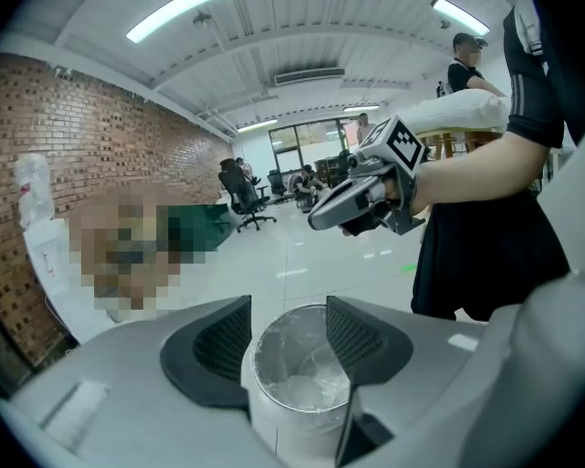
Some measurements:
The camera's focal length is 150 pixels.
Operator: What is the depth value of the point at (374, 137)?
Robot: Somewhere near 7.1 inches.
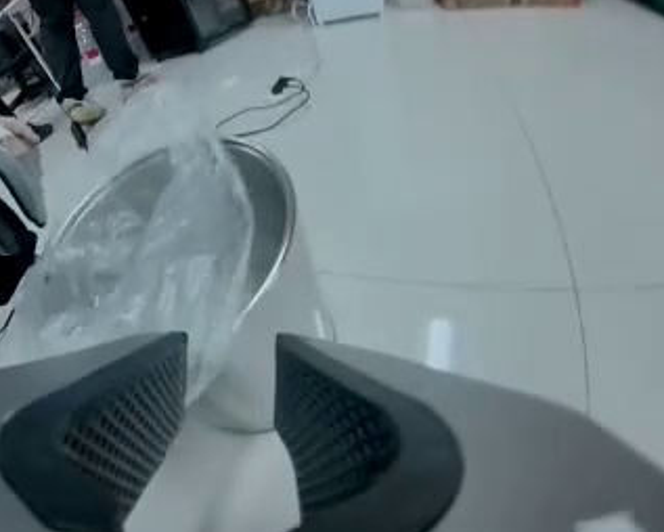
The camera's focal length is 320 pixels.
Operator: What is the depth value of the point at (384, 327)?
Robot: Somewhere near 19.4 inches.
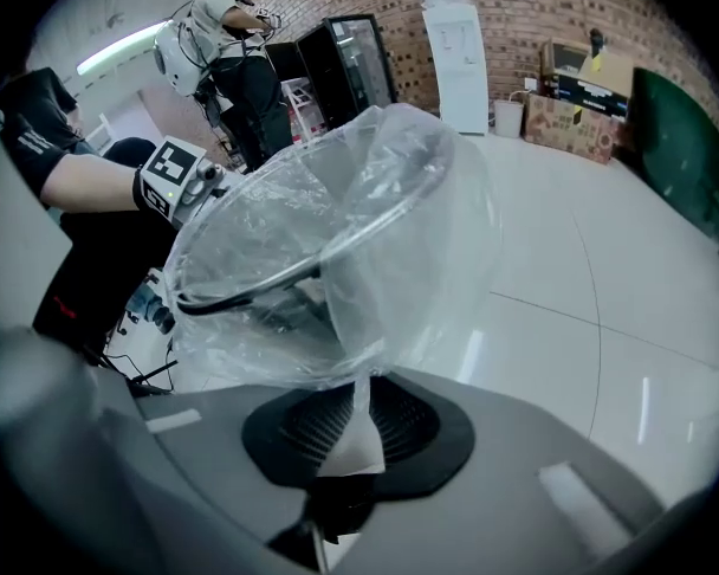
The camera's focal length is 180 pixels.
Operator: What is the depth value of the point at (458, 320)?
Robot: Somewhere near 12.4 inches.
